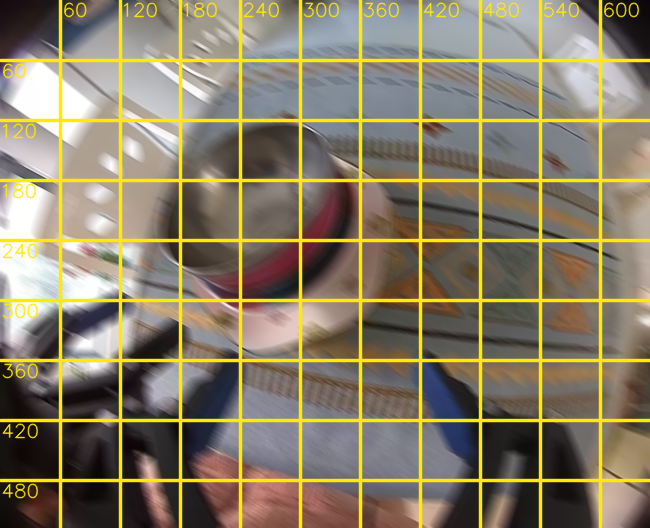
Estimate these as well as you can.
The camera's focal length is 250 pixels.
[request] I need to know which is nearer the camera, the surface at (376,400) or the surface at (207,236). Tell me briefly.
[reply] Looks like the surface at (207,236).
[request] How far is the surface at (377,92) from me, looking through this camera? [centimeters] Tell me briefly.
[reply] Roughly 27.4 cm from the viewpoint.
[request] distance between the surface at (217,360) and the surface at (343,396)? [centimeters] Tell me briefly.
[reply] About 14.3 cm, straight-line.
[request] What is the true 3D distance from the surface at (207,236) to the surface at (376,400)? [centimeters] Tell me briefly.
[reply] Roughly 19.9 cm.
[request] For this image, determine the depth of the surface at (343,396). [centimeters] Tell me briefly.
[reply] 22.2 cm from the camera.
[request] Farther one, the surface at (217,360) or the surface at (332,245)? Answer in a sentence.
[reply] The surface at (217,360), it's more distant.
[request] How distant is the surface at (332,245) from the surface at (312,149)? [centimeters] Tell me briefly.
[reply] Close to 6.4 cm.
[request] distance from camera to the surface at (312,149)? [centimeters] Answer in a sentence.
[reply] That's 14.2 cm.
